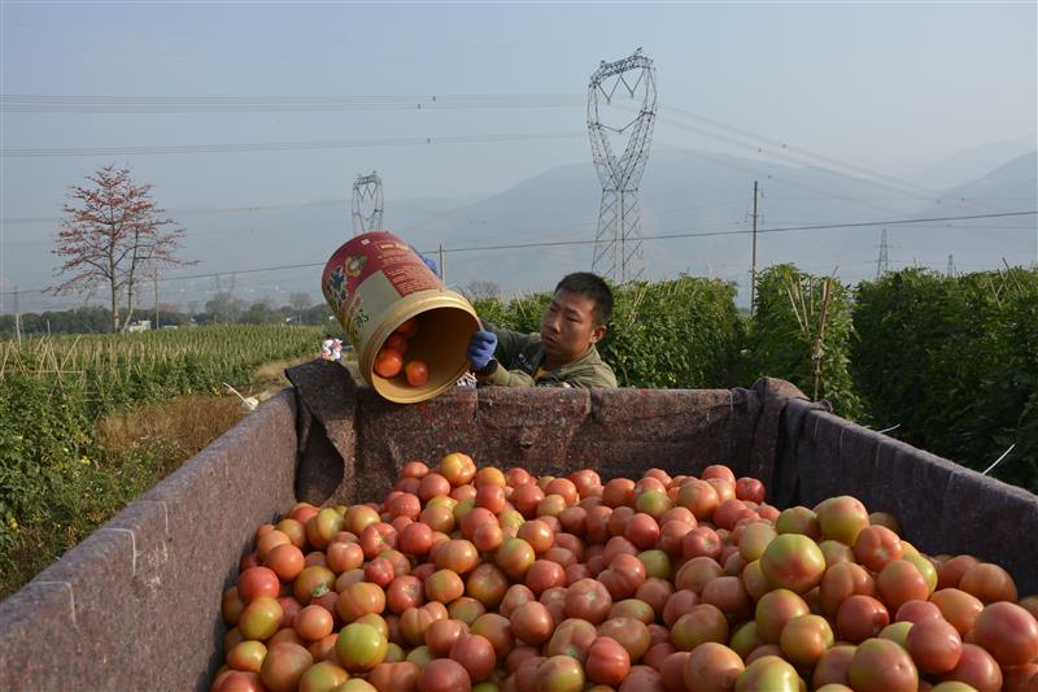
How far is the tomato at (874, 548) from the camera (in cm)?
199.7
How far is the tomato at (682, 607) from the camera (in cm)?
215.4
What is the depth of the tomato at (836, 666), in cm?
165.7
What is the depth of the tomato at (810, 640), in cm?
174.5
